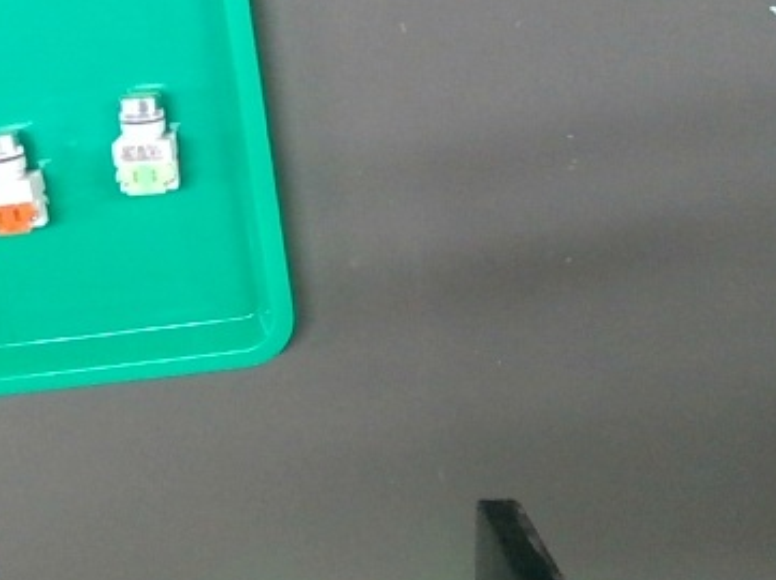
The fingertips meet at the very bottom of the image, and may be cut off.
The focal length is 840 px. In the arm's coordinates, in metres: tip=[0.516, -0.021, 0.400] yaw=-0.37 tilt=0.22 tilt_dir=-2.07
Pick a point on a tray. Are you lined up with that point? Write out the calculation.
Tray: pixel (72, 20)
Going straight down, the gripper lands at: (290, 154)
Offset right in the picture ≈ -0.135 m
Offset up in the picture ≈ 0.089 m
Picture right, in the arm's axes = (cos(yaw), sin(yaw)) = (cos(-0.37), sin(-0.37)) = (0.932, -0.362)
Picture up, in the arm's axes = (-sin(yaw), cos(yaw)) = (0.362, 0.932)
Move = offset right × picture right + offset up × picture up = -0.135 × (0.932, -0.362) + 0.089 × (0.362, 0.932) = (-0.094, 0.132) m
New position = tip + move = (0.516, -0.021) + (-0.094, 0.132) = (0.422, 0.111) m
Distance to move = √((-0.094)² + 0.132²) = 0.162 m
Lined up (within 0.02 m)? 0.162 ≥ 0.02, so no
